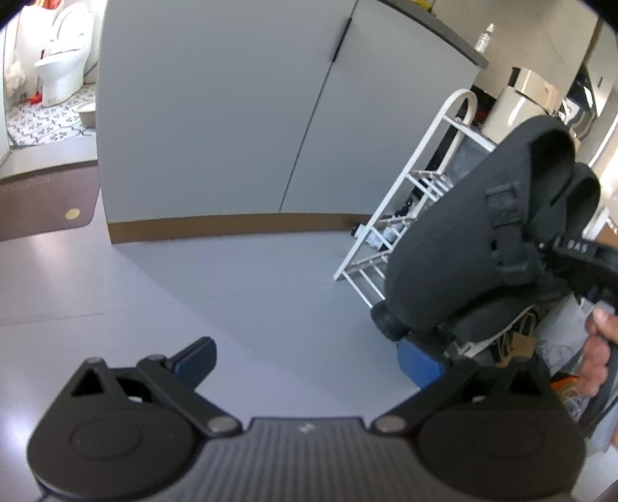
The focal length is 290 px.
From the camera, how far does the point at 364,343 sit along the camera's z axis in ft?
2.379

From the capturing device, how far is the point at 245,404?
20.71 inches

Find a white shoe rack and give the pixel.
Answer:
[406,205]

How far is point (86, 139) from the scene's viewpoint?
0.943 metres

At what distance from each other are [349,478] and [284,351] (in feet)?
2.012

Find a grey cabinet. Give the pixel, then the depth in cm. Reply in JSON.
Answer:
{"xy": [232, 116], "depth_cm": 55.2}

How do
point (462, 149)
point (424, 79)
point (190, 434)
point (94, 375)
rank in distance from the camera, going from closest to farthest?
point (190, 434) < point (94, 375) < point (424, 79) < point (462, 149)

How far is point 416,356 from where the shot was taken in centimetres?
12.1

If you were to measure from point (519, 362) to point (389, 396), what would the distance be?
0.629 meters

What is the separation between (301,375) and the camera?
1.999 feet

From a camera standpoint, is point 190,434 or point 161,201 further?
point 161,201

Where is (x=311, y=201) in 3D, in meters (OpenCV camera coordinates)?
(0.013, -0.219, 0.852)

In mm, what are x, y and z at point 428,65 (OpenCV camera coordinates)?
(339, -581, 591)

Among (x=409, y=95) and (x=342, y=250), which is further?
(x=342, y=250)

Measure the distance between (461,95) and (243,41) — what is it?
1.642 ft

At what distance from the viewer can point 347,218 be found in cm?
98.4

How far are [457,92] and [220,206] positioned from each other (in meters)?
0.677

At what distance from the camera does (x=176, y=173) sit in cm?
60.2

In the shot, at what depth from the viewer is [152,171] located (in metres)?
0.566
